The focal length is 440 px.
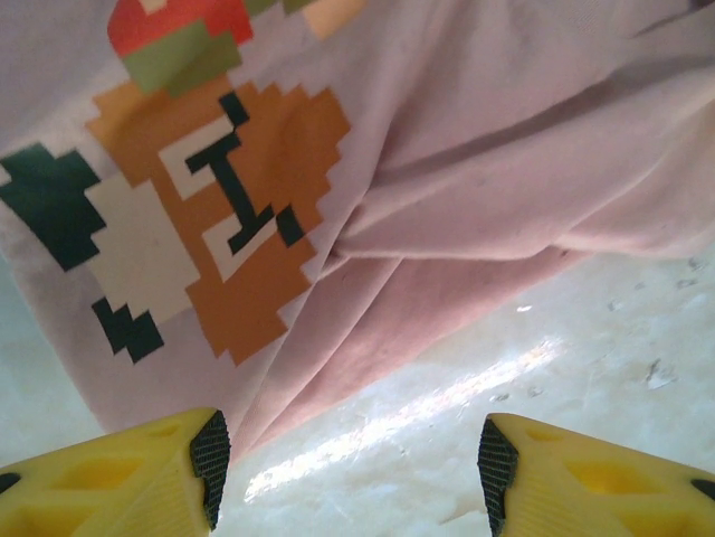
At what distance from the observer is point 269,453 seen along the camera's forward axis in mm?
183

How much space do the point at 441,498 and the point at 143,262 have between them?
0.525 ft

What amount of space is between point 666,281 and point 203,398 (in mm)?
212

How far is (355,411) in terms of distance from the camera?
0.615 feet

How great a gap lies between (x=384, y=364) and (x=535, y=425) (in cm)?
10.2

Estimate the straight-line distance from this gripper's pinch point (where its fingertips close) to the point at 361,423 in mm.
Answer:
99

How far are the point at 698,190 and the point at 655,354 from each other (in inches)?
3.03

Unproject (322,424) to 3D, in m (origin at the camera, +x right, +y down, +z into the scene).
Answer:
(-0.012, 0.064, 0.186)

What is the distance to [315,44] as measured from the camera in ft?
0.507

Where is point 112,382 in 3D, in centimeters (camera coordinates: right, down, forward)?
(-8.6, 4.0, 15.8)

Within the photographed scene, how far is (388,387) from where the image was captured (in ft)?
0.620

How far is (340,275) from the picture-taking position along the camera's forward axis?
170mm

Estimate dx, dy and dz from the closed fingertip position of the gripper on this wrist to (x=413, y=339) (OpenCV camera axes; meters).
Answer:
(0.026, -0.006, 0.088)

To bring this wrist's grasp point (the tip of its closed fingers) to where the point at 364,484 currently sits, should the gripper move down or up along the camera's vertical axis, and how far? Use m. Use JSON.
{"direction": "down", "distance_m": 0.058}

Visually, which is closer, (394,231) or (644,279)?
(394,231)

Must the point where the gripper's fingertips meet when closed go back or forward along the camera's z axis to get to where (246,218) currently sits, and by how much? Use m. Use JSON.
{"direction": "forward", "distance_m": 0.063}

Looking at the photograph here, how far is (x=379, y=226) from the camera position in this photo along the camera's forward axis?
15.8 centimetres

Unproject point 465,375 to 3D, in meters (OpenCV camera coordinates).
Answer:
(0.051, 0.045, 0.194)

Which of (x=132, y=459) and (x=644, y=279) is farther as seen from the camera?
(x=644, y=279)

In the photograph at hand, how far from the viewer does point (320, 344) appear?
0.169m

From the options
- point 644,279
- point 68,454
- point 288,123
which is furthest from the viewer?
point 644,279

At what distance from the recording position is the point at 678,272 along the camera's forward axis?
0.679ft

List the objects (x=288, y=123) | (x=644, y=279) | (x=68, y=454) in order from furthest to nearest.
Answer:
(x=644, y=279)
(x=288, y=123)
(x=68, y=454)

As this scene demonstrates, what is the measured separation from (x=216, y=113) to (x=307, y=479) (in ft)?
0.493

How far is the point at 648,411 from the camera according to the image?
0.208m

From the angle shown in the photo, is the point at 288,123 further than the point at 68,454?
Yes

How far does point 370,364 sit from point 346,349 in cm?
1.2
